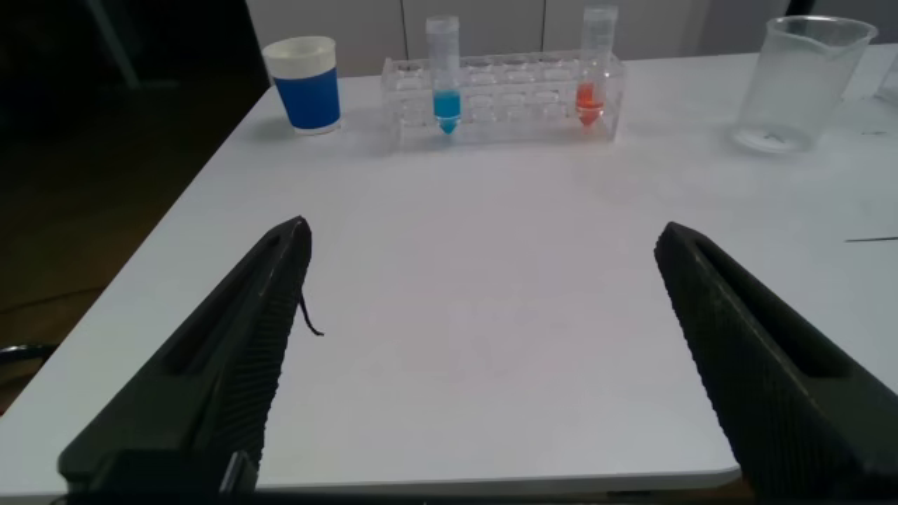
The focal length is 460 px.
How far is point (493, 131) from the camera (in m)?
0.47
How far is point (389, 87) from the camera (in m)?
0.46
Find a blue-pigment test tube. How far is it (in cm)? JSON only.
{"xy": [441, 23], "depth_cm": 42.1}
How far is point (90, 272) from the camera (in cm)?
157.5
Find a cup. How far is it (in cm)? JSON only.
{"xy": [300, 58], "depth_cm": 46.0}
